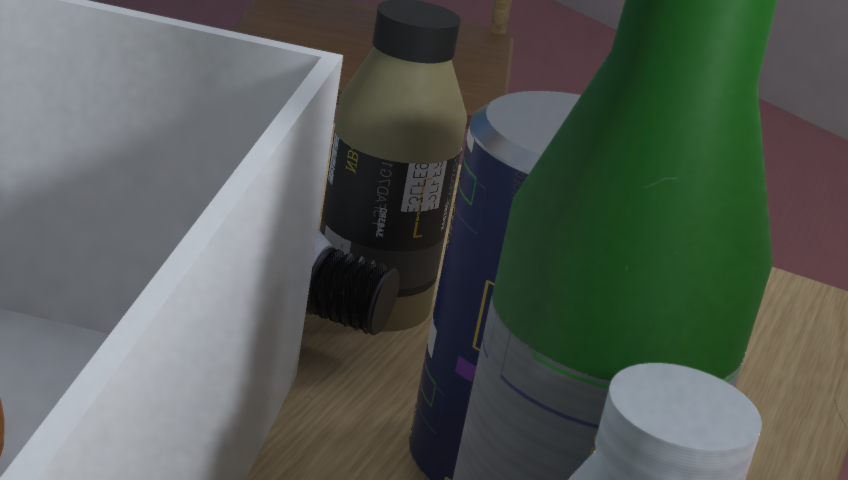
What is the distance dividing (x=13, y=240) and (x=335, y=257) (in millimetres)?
111

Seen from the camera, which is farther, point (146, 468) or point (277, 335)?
point (277, 335)

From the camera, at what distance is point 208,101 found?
45.5cm

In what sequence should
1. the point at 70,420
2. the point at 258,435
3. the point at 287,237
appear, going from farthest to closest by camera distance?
1. the point at 258,435
2. the point at 287,237
3. the point at 70,420

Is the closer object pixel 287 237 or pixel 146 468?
pixel 146 468

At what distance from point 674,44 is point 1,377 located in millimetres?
272

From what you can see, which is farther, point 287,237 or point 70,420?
point 287,237

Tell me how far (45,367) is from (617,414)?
26.1 cm

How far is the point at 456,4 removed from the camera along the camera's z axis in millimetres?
4092

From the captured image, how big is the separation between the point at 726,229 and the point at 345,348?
24.6 cm

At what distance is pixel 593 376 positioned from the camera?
1.004 ft

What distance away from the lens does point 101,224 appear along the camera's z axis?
0.48 metres

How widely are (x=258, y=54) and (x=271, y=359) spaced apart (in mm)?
95

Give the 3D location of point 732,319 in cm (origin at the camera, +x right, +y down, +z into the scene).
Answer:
(6.6, 1.7, 30.5)

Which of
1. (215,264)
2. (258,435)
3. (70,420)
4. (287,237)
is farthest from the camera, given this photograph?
(258,435)

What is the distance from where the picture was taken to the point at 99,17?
44.9 cm

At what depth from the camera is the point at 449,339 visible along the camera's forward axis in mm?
431

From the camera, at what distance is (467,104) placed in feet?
6.83

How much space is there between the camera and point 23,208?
48.3 cm

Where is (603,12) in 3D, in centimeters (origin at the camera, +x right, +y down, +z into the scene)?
(52.4, -66.5, 415.4)

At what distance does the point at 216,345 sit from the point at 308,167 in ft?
0.30

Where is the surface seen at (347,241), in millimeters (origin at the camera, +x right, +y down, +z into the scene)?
(-28, 1, 523)

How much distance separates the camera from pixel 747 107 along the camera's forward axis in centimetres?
29.7
